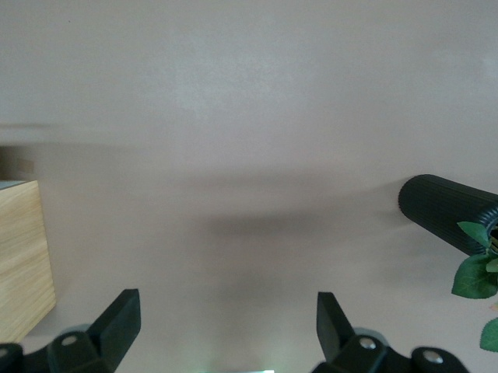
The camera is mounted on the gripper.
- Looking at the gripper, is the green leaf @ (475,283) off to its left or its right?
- Right
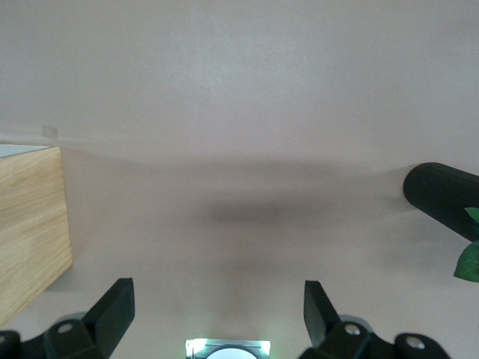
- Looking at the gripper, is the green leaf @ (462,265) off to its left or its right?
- Right
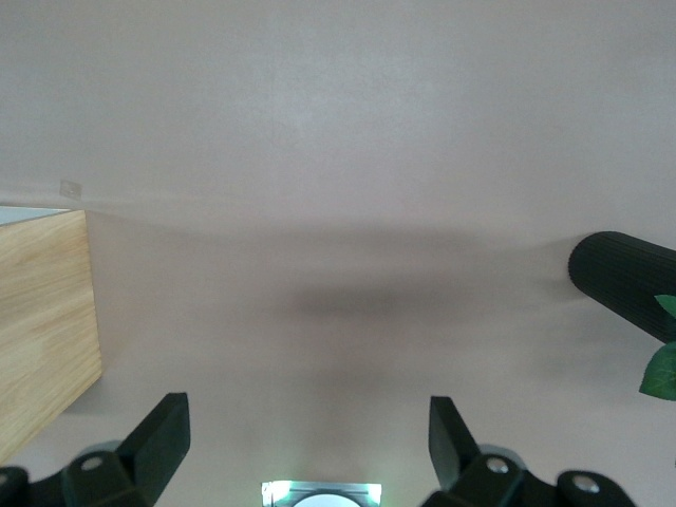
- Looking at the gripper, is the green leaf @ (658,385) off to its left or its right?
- Right
